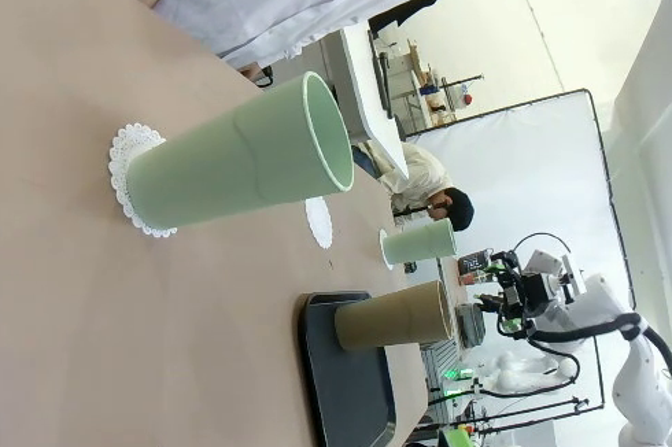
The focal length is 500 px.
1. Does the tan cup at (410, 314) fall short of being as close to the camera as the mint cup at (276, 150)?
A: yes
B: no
A: yes
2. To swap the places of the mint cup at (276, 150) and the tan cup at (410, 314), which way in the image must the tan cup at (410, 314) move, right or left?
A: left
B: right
A: left
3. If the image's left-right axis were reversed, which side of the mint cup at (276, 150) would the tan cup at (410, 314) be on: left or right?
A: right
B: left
B: left
